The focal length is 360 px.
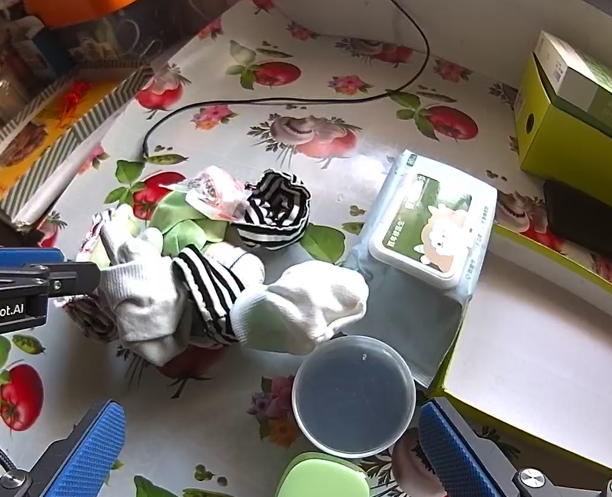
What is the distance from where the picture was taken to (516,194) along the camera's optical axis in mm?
342

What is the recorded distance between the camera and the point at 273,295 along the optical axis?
208mm

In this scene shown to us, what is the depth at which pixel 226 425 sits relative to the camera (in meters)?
0.232

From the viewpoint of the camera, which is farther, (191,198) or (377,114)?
(377,114)

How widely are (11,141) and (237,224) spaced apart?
562 mm

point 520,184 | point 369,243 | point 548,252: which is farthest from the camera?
point 520,184

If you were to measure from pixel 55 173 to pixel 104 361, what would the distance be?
1.025 feet

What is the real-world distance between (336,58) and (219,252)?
0.391 m

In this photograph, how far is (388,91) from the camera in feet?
1.453

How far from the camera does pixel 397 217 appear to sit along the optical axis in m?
0.245

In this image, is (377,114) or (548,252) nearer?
(548,252)

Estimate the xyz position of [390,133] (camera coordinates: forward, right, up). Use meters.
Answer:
(0.393, 0.097, 0.132)

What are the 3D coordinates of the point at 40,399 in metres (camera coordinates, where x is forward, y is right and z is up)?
(0.241, -0.239, -0.130)

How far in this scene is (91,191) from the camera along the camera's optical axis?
375 millimetres

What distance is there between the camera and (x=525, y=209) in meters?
0.331

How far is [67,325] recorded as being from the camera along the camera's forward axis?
281 mm

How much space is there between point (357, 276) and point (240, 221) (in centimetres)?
10.9

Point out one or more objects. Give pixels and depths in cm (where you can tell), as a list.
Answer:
- yellow-rimmed tray (565, 363): 23.9 cm
- clear round cup (352, 395)
- wipes pack (432, 227): 23.7 cm
